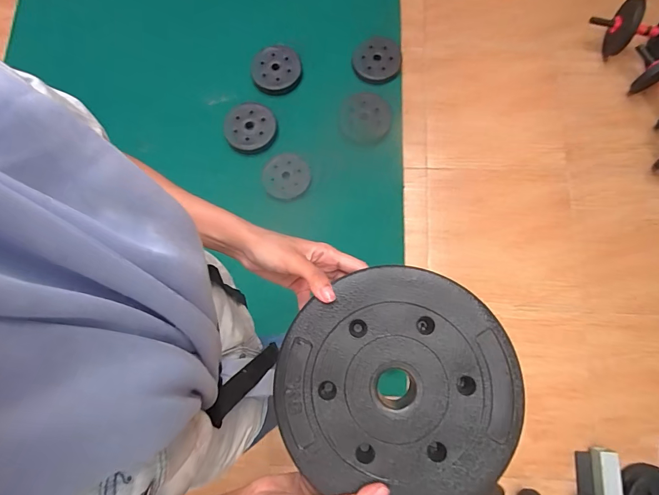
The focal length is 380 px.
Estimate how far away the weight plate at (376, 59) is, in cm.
141.8
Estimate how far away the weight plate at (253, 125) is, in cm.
135.9
